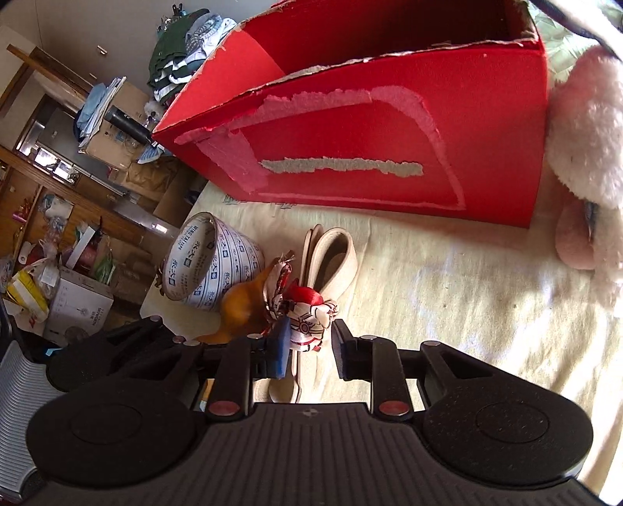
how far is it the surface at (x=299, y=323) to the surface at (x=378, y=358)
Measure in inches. Around 2.5 in.
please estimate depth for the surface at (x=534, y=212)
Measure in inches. Around 6.0 in.
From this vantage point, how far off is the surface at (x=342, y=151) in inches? Around 6.4 in.
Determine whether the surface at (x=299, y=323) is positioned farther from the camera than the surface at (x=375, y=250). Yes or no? No.
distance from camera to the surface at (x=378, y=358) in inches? Around 3.2 in.
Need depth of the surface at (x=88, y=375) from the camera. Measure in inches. Around 4.4 in.
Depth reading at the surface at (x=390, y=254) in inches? Around 8.0 in.
